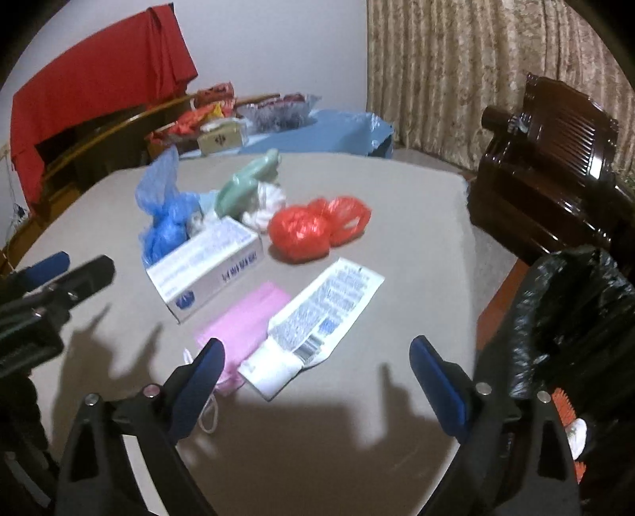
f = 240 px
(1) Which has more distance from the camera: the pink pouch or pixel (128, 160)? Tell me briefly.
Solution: Probably pixel (128, 160).
